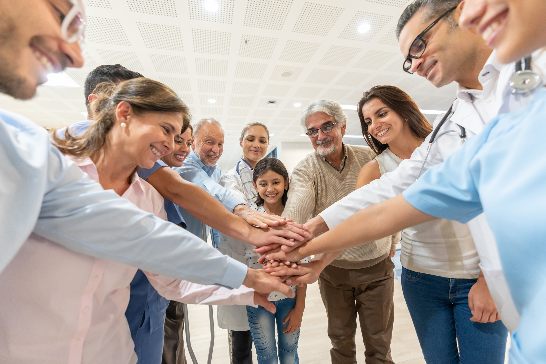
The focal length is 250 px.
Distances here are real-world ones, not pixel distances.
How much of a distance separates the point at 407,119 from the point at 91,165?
66.2 inches

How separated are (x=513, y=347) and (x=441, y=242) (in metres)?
0.80

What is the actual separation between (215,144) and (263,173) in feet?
2.05

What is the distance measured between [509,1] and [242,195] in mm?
1826

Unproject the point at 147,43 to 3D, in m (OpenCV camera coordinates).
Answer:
(-2.13, -2.35, 4.23)

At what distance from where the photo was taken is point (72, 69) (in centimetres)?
476

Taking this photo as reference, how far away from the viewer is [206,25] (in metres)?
3.84

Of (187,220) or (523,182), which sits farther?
(187,220)

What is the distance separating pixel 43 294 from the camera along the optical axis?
0.74 meters

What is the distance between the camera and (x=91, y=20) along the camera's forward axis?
3637mm

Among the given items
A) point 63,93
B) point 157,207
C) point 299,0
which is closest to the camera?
point 157,207

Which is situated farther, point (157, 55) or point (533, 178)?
point (157, 55)

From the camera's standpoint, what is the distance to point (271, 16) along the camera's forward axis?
12.2 feet

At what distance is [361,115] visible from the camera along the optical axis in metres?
1.78

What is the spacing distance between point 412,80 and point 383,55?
5.57 feet

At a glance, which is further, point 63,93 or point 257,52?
point 63,93

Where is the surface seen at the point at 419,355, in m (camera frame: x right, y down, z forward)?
(1.32, 1.57, 2.25)

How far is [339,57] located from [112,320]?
534 cm

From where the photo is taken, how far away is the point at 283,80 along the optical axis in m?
5.77

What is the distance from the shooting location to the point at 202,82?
5.72 metres

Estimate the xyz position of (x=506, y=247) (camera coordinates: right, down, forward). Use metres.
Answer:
(0.46, 0.13, 0.49)

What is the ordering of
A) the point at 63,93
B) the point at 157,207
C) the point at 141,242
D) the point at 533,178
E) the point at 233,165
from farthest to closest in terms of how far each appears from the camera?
the point at 233,165
the point at 63,93
the point at 157,207
the point at 141,242
the point at 533,178

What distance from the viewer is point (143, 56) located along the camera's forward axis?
4590 mm
